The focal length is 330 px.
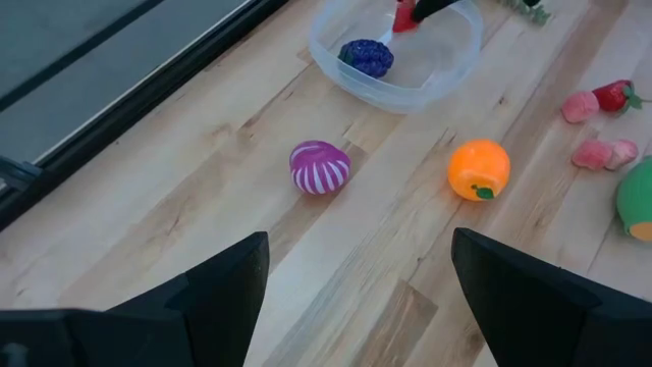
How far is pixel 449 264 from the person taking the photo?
0.294 meters

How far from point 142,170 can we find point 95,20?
6.007 ft

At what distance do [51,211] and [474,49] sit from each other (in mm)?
455

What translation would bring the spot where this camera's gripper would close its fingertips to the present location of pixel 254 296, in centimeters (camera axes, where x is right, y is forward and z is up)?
(-3.1, -1.9, -1.1)

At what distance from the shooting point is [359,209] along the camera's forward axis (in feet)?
1.038

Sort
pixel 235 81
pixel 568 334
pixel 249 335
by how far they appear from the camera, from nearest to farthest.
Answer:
1. pixel 568 334
2. pixel 249 335
3. pixel 235 81

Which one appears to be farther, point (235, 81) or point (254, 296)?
point (235, 81)

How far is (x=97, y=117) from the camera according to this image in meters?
0.347

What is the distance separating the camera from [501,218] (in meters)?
0.311

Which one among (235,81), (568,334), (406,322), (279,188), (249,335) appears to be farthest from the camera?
(235,81)

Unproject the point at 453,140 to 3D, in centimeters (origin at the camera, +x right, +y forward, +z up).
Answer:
(13.2, 34.8, 5.0)

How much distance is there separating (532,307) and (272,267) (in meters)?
0.248

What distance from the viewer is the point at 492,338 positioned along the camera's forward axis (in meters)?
0.085

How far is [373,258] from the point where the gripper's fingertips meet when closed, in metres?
0.195

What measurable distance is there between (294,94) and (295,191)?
0.120 m

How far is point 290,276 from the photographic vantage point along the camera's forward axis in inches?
11.45

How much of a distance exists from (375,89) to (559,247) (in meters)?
0.225

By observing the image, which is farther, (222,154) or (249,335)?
(222,154)

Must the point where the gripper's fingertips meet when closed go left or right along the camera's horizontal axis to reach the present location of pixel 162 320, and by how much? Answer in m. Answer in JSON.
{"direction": "left", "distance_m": 0.037}

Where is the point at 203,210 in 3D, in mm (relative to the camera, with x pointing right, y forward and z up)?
(-121, 317, -22)

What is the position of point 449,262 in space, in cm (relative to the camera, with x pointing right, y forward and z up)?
(10.8, 29.5, -6.7)

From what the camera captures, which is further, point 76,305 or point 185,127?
point 185,127

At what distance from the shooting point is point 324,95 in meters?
0.374

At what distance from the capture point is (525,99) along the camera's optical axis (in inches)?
14.55

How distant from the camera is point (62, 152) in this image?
0.330 m

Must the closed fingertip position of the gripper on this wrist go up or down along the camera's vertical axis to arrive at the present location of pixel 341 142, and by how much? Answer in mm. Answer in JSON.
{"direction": "up", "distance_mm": 66}

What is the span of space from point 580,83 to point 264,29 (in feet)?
1.261
